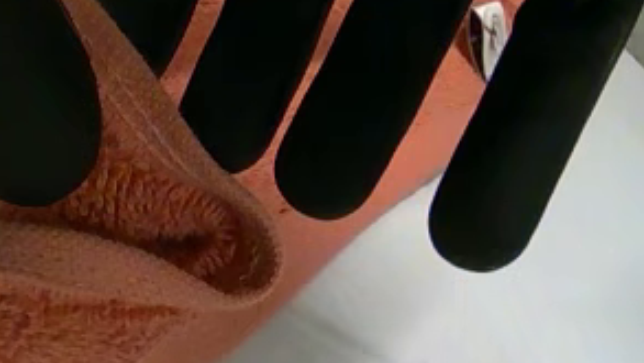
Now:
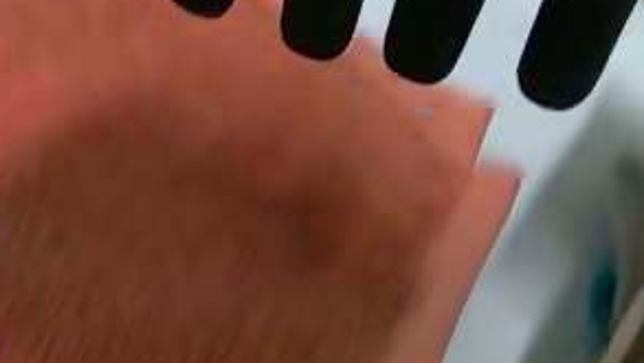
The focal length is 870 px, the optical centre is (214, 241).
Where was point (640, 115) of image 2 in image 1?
out of view
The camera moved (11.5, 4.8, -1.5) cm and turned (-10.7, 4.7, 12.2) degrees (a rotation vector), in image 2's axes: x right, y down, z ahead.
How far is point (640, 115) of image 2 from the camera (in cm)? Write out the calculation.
In image 1: out of view, so can't triangulate
Depth by eye ≈ 42.2 cm
